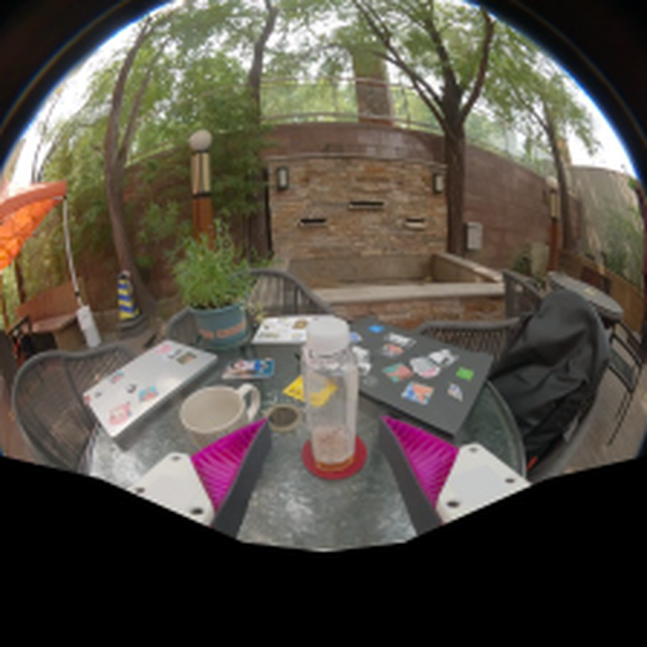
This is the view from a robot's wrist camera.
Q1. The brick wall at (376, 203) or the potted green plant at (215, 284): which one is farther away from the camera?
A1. The brick wall.

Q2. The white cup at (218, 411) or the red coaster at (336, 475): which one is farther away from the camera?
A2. The white cup.

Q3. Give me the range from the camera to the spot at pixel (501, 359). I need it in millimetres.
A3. 545 millimetres.

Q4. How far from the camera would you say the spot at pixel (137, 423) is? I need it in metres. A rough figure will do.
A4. 0.32 metres.

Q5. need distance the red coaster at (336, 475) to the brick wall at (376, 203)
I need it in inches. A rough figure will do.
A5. 136 inches.

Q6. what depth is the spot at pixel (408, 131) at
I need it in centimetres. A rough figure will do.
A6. 278 centimetres.

